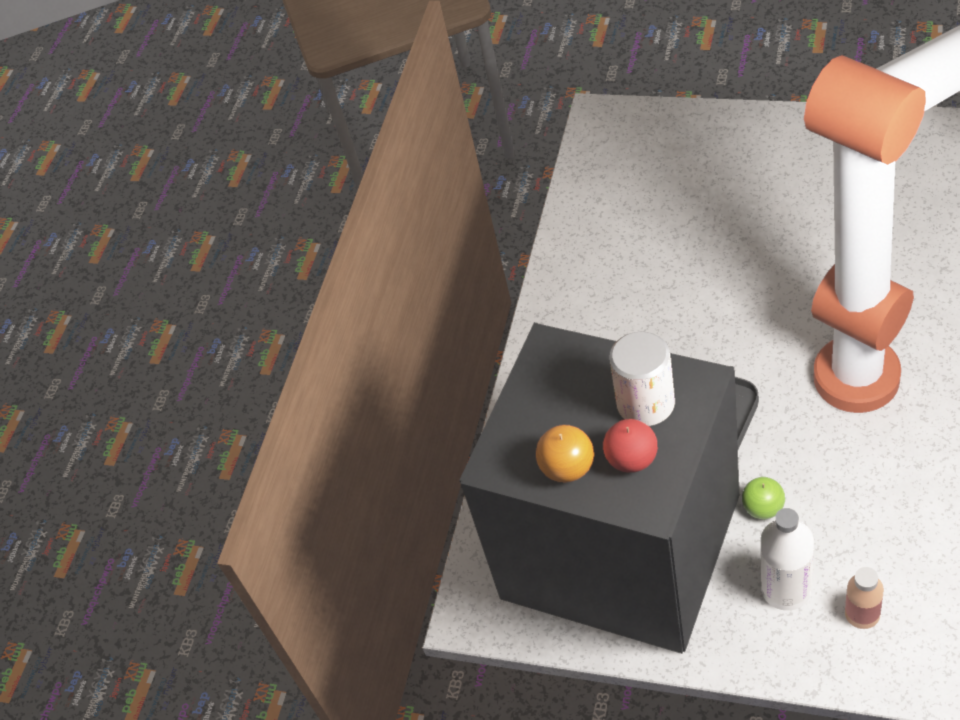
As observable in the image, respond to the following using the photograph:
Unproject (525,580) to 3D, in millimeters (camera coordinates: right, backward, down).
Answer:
(63, -1955, 307)

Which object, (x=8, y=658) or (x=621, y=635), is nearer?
(x=621, y=635)

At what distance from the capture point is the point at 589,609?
1.949 m

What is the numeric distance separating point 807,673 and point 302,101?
238.9 cm

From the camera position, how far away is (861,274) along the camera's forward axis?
1899mm

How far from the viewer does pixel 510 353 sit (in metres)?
2.310

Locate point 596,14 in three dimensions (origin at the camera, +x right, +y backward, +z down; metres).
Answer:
(0.316, -3.807, -0.936)

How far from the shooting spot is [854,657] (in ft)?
6.243

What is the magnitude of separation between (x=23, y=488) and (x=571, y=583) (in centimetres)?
171.4

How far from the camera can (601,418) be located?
5.948 feet

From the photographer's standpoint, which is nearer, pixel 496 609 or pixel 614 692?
pixel 496 609

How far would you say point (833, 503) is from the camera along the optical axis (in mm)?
2047

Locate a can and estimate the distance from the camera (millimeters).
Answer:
[642,377], 1708 millimeters

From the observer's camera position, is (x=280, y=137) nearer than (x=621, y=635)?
No

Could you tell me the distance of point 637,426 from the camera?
5.661 feet

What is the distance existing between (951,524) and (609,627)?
0.509 metres

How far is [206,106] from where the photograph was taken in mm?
3851

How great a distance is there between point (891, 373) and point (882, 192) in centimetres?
44.0
